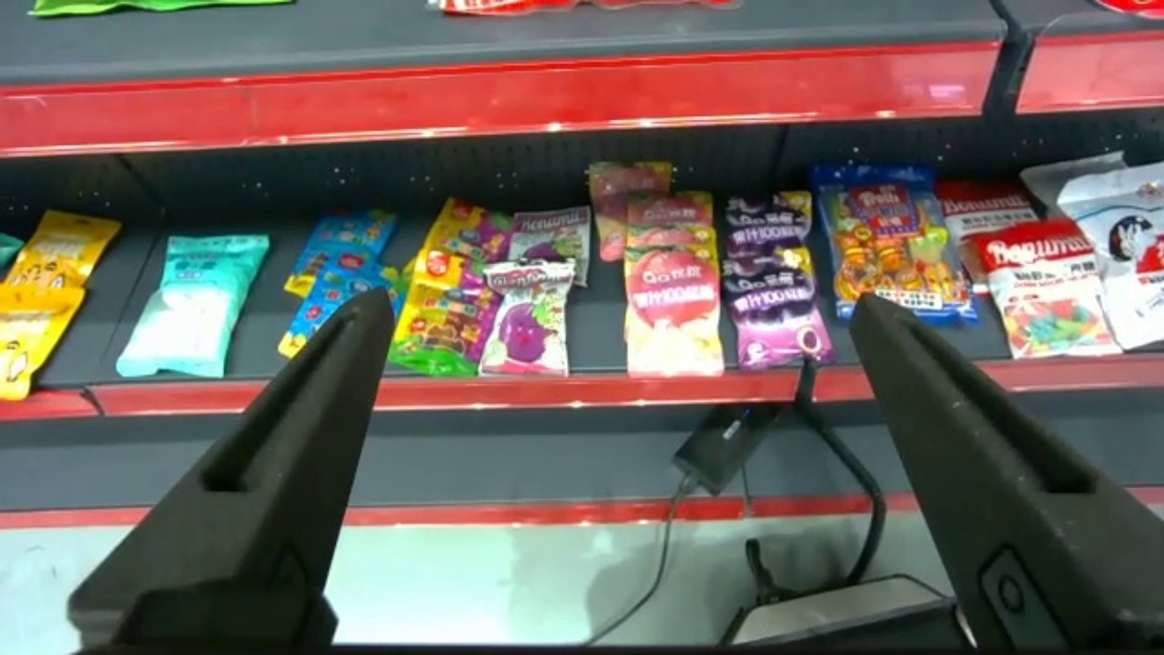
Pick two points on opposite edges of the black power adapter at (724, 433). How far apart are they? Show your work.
Real size ≈ 9.5 cm
Edge pixels: (706, 418), (750, 453)
Size in pixels = √((750 - 706)² + (453 - 418)²) = 56 px
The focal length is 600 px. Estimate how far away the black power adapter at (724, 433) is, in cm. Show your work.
Depth = focal length × real size / size in pixels = 600 × 9.5 / 56 = 101.8 cm
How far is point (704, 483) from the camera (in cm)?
100.3
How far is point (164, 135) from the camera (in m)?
0.377
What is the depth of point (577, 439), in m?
1.061
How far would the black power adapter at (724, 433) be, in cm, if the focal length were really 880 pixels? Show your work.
Depth = focal length × real size / size in pixels = 880 × 9.5 / 56 = 149.3 cm
